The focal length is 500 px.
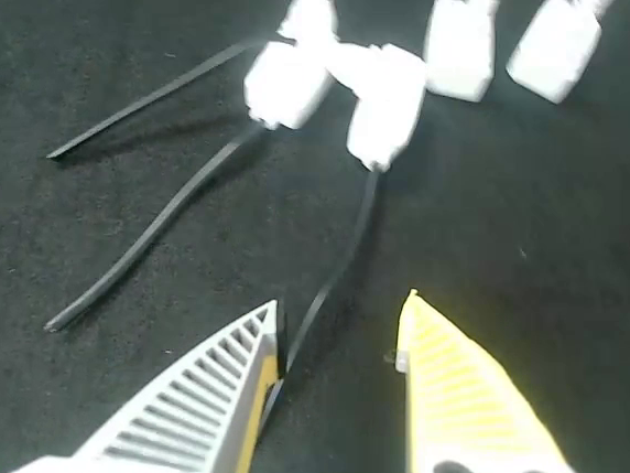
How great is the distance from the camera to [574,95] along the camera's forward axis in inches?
10.58

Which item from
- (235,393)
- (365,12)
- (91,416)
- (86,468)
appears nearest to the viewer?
(86,468)

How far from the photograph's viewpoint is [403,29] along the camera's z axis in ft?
0.908

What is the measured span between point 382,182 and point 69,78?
0.525ft

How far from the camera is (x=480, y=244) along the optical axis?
0.749 ft

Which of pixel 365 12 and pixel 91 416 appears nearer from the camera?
pixel 91 416

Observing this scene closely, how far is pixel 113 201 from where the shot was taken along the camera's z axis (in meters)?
0.220

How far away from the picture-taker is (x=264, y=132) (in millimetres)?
241

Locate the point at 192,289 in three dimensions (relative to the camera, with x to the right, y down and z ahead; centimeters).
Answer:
(-5.1, 2.2, 20.8)

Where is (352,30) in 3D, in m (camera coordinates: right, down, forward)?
(0.021, -0.112, 0.273)

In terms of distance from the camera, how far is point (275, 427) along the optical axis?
18.9 cm

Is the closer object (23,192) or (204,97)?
(23,192)

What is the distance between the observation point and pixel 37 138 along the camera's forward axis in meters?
0.229

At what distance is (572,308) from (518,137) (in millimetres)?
88

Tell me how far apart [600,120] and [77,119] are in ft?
0.858

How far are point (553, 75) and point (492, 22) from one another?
0.053m

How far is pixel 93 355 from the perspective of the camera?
0.193 m

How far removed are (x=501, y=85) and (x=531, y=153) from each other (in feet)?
0.140

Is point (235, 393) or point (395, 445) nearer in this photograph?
point (235, 393)

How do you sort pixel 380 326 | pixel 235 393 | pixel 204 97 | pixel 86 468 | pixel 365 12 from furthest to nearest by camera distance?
pixel 365 12 → pixel 204 97 → pixel 380 326 → pixel 235 393 → pixel 86 468

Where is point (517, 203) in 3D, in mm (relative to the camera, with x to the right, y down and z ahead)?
(95, -16, 239)

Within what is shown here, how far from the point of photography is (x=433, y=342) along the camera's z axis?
109 millimetres

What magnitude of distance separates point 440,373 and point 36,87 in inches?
9.17
